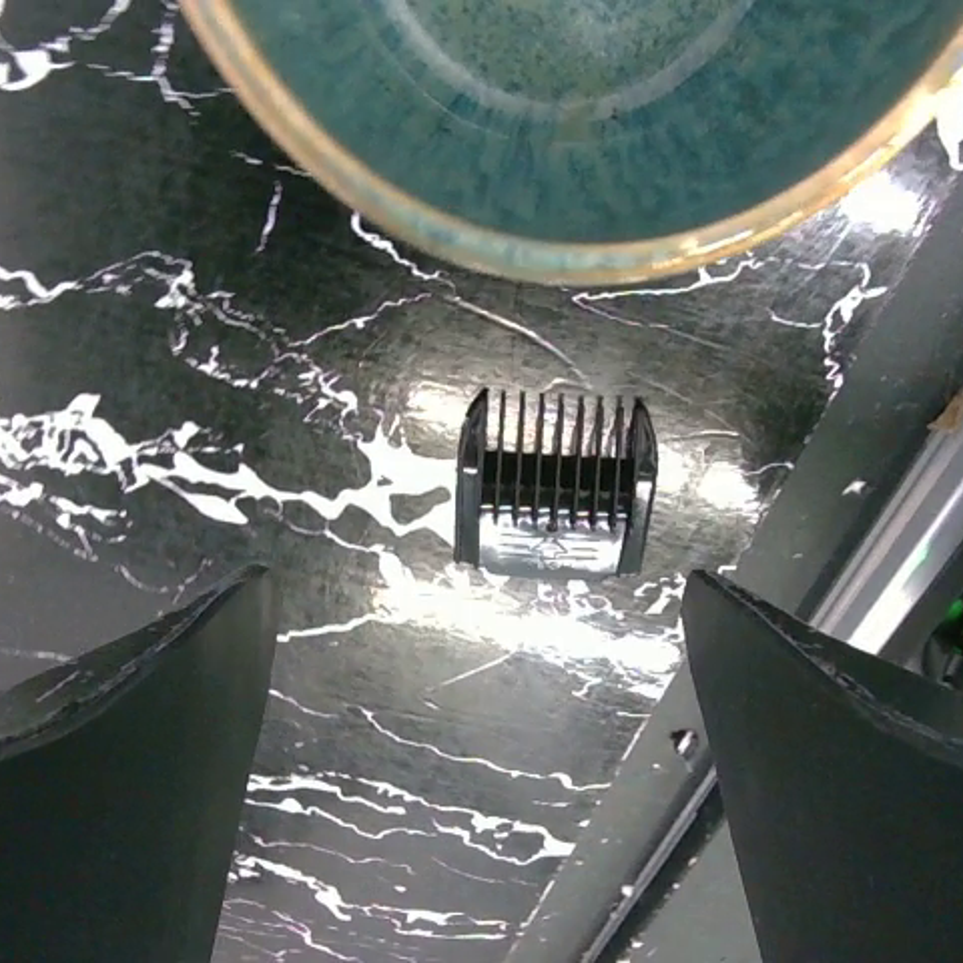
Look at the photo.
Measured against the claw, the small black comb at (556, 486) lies right.
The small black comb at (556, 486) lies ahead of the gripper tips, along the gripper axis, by 1.9 in.
